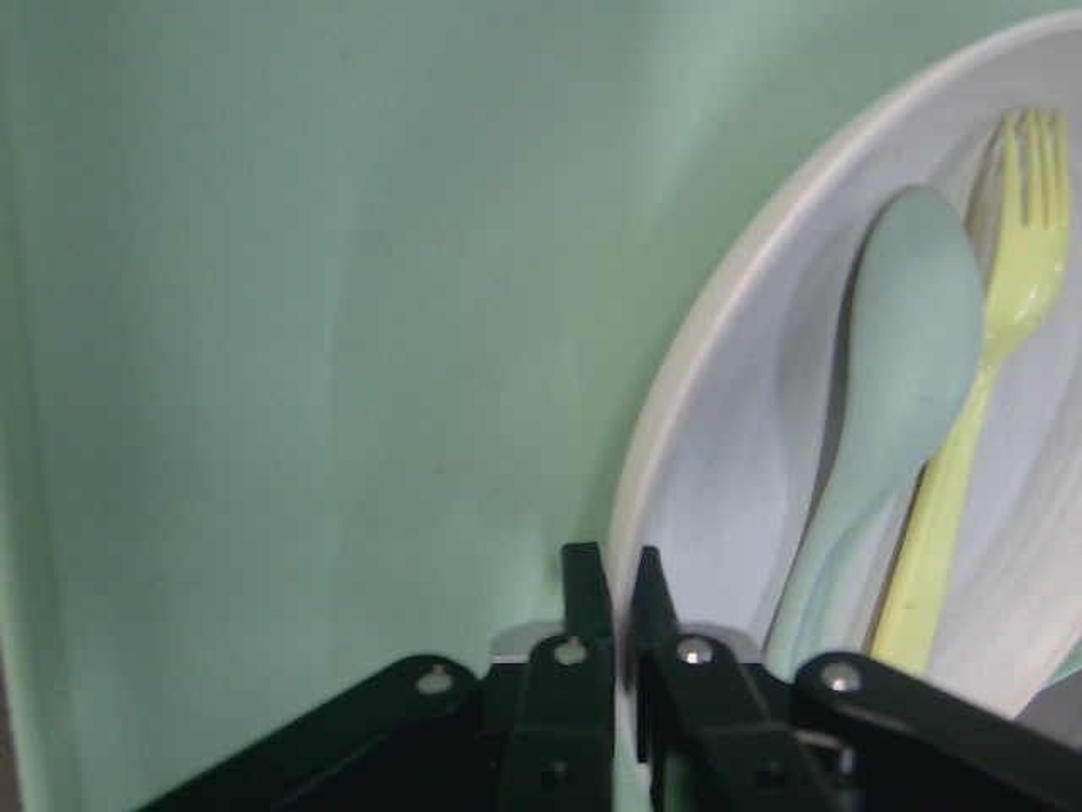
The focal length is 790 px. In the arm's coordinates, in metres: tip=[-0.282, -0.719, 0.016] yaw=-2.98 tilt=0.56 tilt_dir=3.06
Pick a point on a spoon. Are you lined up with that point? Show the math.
Spoon: pixel (918, 296)
Where the gripper would land: (572, 563)
Gap right in the image ~ 0.070 m
Gap up in the image ~ 0.054 m
Image right, in the arm's axes = (cos(yaw), sin(yaw)) = (cos(-2.98), sin(-2.98)) = (-0.987, -0.161)
Image up, in the arm's axes = (-sin(yaw), cos(yaw)) = (0.161, -0.987)
Move = gap right * image right + gap up * image up = 0.070 * (-0.987, -0.161) + 0.054 * (0.161, -0.987) = (-0.060, -0.065) m
Target = tip + move = (-0.282, -0.719) + (-0.060, -0.065) = (-0.342, -0.784) m
Length of the move = sqrt((-0.060)**2 + (-0.065)**2) = 0.088 m
Lined up (within 0.02 m)? 0.088 >= 0.02, so no
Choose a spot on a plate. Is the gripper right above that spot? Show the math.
Plate: pixel (727, 460)
Where the gripper would land: (572, 563)
Gap right in the image ~ 0.034 m
Gap up in the image ~ 0.021 m
Image right, in the arm's axes = (cos(yaw), sin(yaw)) = (cos(-2.98), sin(-2.98)) = (-0.987, -0.161)
Image up, in the arm's axes = (-sin(yaw), cos(yaw)) = (0.161, -0.987)
Move = gap right * image right + gap up * image up = 0.034 * (-0.987, -0.161) + 0.021 * (0.161, -0.987) = (-0.030, -0.026) m
Target = tip + move = (-0.282, -0.719) + (-0.030, -0.026) = (-0.312, -0.745) m
Length of the move = sqrt((-0.030)**2 + (-0.026)**2) = 0.040 m
Lined up (within 0.02 m)? 0.040 >= 0.02, so no
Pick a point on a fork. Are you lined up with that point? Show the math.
Fork: pixel (1035, 212)
Where the gripper would land: (572, 563)
Gap right in the image ~ 0.101 m
Gap up in the image ~ 0.070 m
Image right, in the arm's axes = (cos(yaw), sin(yaw)) = (cos(-2.98), sin(-2.98)) = (-0.987, -0.161)
Image up, in the arm's axes = (-sin(yaw), cos(yaw)) = (0.161, -0.987)
Move = gap right * image right + gap up * image up = 0.101 * (-0.987, -0.161) + 0.070 * (0.161, -0.987) = (-0.088, -0.085) m
Target = tip + move = (-0.282, -0.719) + (-0.088, -0.085) = (-0.370, -0.804) m
Length of the move = sqrt((-0.088)**2 + (-0.085)**2) = 0.122 m
Lined up (within 0.02 m)? 0.122 >= 0.02, so no
